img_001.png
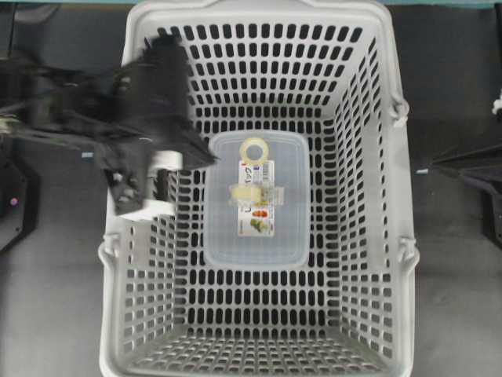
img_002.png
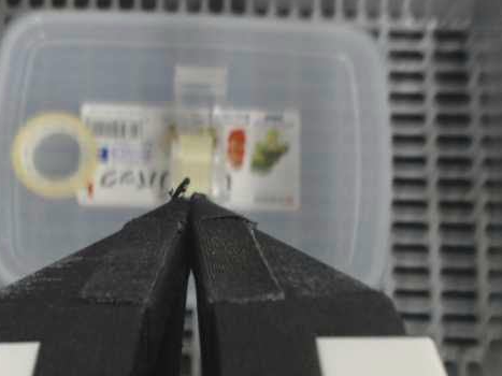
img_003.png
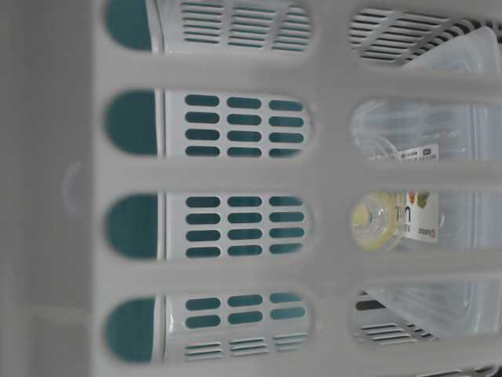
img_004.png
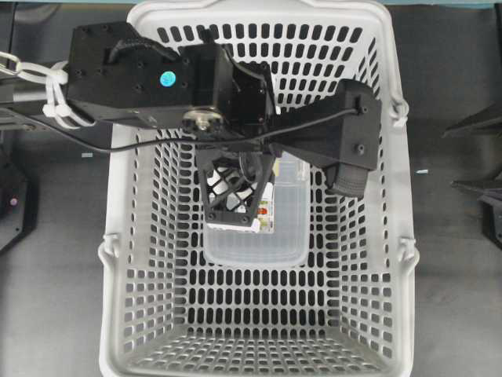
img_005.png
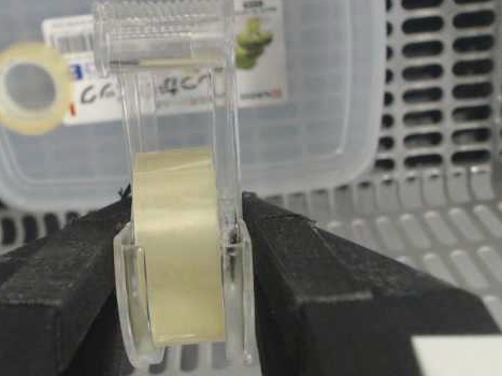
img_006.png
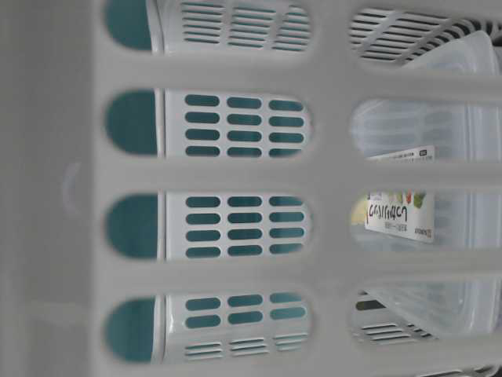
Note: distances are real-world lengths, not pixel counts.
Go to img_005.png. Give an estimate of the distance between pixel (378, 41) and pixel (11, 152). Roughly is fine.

~19 cm.

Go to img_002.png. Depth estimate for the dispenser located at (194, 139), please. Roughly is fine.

~33 cm.

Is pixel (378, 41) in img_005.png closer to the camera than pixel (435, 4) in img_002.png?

Yes.

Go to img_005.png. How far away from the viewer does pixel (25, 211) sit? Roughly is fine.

~36 cm.

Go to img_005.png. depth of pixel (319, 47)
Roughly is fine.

~33 cm.

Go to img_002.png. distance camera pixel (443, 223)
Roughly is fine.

~40 cm.

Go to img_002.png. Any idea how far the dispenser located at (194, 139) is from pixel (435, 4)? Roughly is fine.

~20 cm.

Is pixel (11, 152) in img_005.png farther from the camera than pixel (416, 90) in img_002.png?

No.

